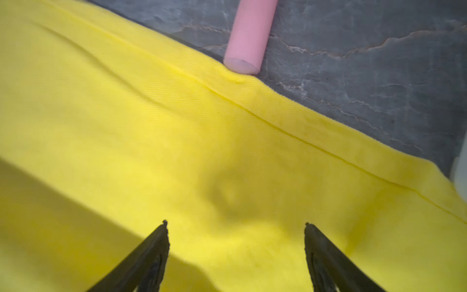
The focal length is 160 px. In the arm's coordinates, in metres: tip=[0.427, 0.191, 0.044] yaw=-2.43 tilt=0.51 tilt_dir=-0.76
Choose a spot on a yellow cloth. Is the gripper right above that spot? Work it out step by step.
Yellow cloth: pixel (141, 136)
Spot straight below the gripper: (236, 216)
Offset right in the image ≈ -0.072 m
Offset up in the image ≈ 0.056 m
Image right, in the arm's axes = (cos(yaw), sin(yaw)) = (cos(-2.43), sin(-2.43)) = (-0.757, -0.653)
Image up, in the arm's axes = (-sin(yaw), cos(yaw)) = (0.653, -0.757)
Move = offset right × image right + offset up × image up = -0.072 × (-0.757, -0.653) + 0.056 × (0.653, -0.757) = (0.091, 0.005) m
Goal = tip + move = (0.427, 0.191) + (0.091, 0.005) = (0.518, 0.196) m
Distance to move = √(0.091² + 0.005²) = 0.091 m
Lined up (within 0.02 m)? 0.091 ≥ 0.02, so no
